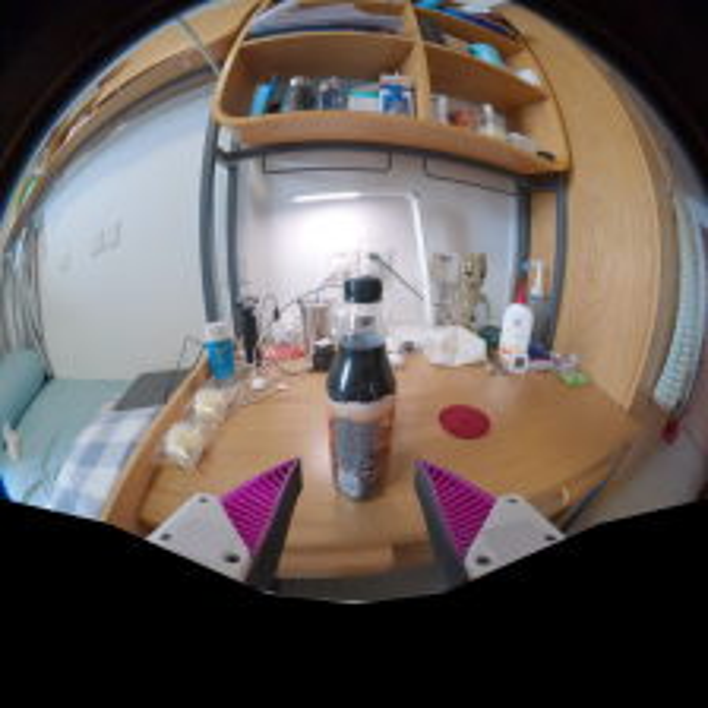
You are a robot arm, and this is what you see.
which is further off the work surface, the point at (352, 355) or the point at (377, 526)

point at (352, 355)

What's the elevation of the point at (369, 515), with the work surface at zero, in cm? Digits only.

0.0

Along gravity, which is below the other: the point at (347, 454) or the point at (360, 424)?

point at (347, 454)

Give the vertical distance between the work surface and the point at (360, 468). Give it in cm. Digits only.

6.4

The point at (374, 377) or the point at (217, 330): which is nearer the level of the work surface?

point at (217, 330)

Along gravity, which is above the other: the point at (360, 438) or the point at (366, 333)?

point at (366, 333)

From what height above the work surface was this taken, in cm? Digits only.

27.7

